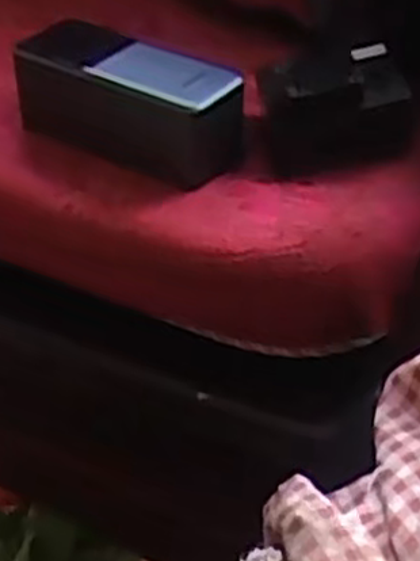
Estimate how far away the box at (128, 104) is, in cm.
50.3
